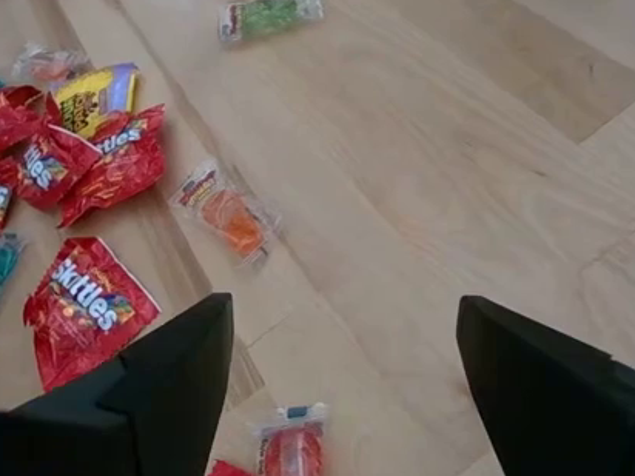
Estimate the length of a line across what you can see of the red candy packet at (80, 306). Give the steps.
Actual size ≈ 6.2 cm
Endpoints: (35, 347), (124, 268)
Size in the image = √((124 − 35)² + (347 − 268)²) = 119 px
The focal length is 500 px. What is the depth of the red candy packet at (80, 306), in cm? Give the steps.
Depth = focal length × actual size ÷ size in the image = 500 × 6.2 ÷ 119 = 26.1 cm
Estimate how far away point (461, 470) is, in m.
0.191
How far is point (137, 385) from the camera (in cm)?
6.4
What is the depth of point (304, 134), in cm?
29.4
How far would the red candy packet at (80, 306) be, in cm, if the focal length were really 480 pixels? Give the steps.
Depth = focal length × actual size ÷ size in the image = 480 × 6.2 ÷ 119 = 25.0 cm
